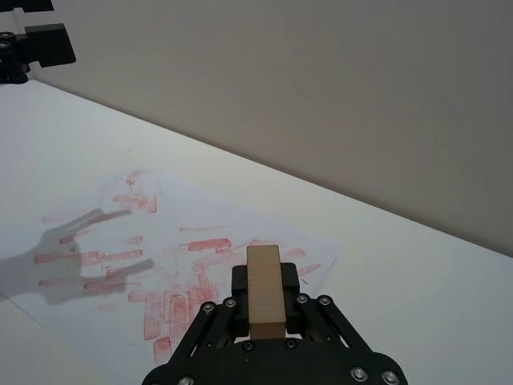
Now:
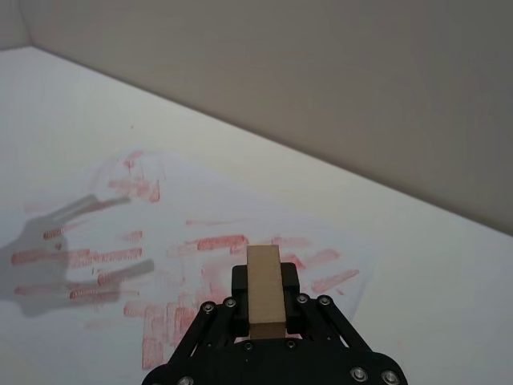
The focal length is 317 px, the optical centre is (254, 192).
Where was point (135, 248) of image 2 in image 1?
[137, 249]
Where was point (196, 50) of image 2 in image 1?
[187, 85]
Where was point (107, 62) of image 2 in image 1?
[108, 94]
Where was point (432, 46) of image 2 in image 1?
[373, 83]
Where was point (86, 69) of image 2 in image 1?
[89, 101]
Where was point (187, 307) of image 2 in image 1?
[180, 294]
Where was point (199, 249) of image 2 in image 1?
[190, 250]
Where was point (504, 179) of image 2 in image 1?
[439, 187]
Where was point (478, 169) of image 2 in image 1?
[418, 180]
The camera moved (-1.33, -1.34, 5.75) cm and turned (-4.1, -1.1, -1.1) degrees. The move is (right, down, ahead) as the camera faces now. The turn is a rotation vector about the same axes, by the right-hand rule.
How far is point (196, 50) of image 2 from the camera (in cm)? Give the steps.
Same point in image 1: (187, 85)
Lens distortion: small
Without the rotation = (187, 85) rotated by (4.1, 1.1, 1.1) degrees = (194, 58)
Disparity in y = 58 - 50 = 8 px, too small to triangulate
Depth by eye ≈ 39.6 cm
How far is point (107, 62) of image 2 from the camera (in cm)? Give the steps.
Same point in image 1: (108, 94)
Lens distortion: small
Without the rotation = (108, 94) rotated by (4.1, 1.1, 1.1) degrees = (114, 67)
Disparity in x = 114 - 107 = 7 px, too small to triangulate
Depth by eye ≈ 52.2 cm
